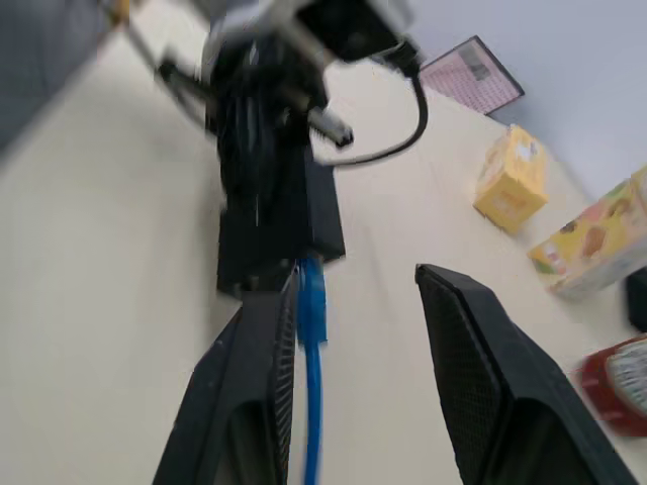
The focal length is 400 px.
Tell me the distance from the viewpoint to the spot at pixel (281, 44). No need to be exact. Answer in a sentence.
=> The spot at pixel (281, 44) sits 7 inches from the camera.
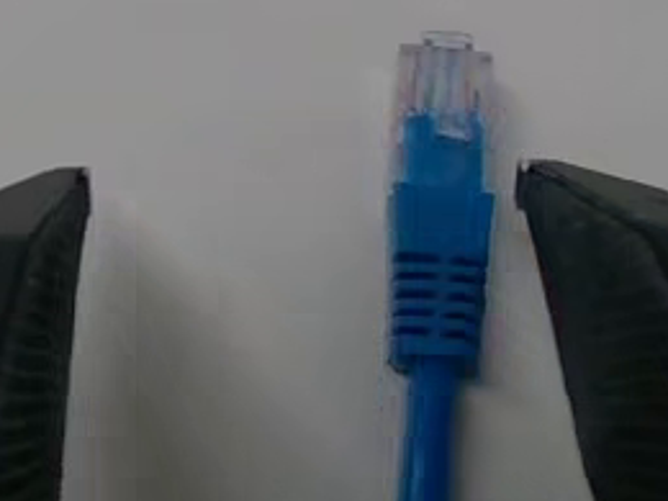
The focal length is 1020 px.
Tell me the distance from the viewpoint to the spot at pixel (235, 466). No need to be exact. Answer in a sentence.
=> The spot at pixel (235, 466) sits 4 inches from the camera.
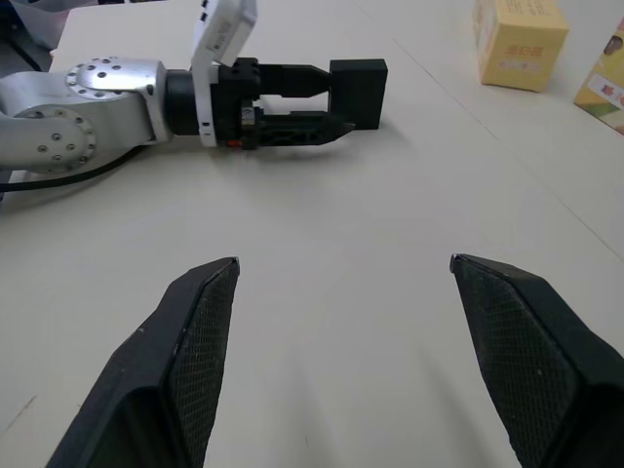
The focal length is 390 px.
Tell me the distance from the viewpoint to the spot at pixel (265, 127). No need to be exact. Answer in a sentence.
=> The spot at pixel (265, 127) sits 11 inches from the camera.
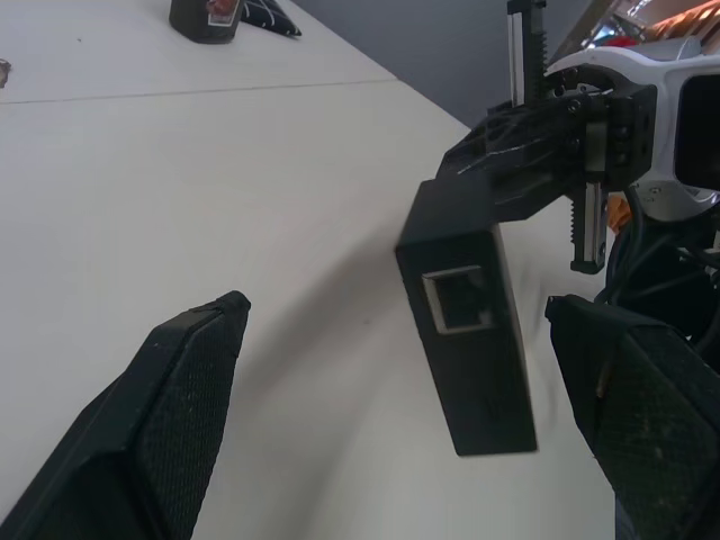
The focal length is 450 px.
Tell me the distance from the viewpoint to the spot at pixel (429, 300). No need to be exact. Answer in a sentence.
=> The spot at pixel (429, 300) sits 3 inches from the camera.
